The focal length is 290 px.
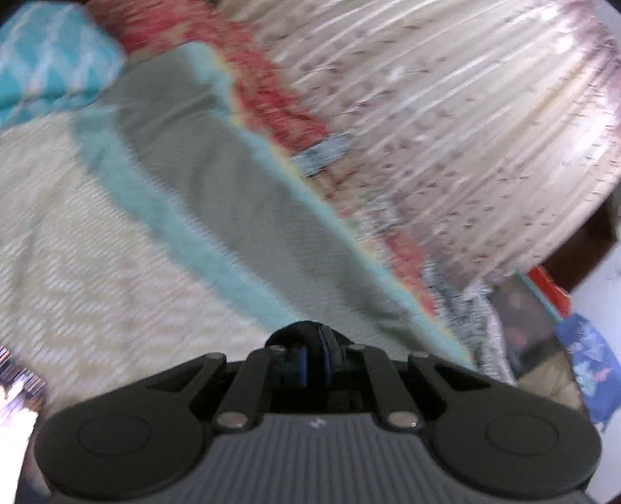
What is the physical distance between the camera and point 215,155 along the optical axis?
50.2 cm

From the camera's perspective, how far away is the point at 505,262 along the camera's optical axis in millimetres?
1410

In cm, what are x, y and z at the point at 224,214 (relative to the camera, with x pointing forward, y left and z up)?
(49.0, 16.4, 9.4)

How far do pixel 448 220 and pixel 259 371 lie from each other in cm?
144.0

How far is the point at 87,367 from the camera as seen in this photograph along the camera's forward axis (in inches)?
6.87

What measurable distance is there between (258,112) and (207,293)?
22.91 inches

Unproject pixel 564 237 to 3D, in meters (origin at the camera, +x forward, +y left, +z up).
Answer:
(1.304, -1.530, 0.189)

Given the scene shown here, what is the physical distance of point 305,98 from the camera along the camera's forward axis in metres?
1.05

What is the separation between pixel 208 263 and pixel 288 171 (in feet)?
1.05

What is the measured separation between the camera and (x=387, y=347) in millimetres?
671

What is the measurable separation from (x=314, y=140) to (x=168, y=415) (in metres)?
0.94

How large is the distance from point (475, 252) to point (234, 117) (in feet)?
4.50

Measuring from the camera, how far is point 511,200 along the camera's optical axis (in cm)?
123.3

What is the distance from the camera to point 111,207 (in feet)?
1.02

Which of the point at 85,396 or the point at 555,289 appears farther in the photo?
the point at 555,289

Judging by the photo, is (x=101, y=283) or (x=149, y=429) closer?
(x=149, y=429)

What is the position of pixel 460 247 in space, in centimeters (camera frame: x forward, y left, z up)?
(141.1, -76.0, 10.5)

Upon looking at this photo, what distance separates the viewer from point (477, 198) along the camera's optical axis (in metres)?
1.25

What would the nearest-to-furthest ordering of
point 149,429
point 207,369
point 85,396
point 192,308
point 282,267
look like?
1. point 149,429
2. point 207,369
3. point 85,396
4. point 192,308
5. point 282,267

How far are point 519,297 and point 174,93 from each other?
5.448 feet

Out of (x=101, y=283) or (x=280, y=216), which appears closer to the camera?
(x=101, y=283)

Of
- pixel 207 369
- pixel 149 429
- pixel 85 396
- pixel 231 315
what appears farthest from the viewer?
pixel 231 315

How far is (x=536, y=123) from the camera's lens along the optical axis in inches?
39.79
